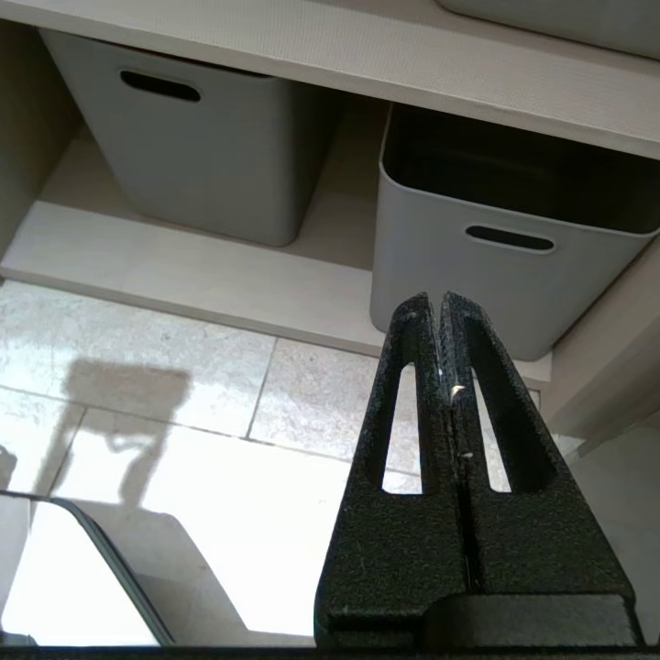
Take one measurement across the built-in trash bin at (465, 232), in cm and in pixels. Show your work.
Physical span ≈ 23.0 cm
Opposite edges: (378, 213), (624, 267)
Span in the image = √((624 - 378)² + (267 - 213)²) = 252 px
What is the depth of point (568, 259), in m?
0.54
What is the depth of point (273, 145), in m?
0.62
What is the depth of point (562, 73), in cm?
41.9
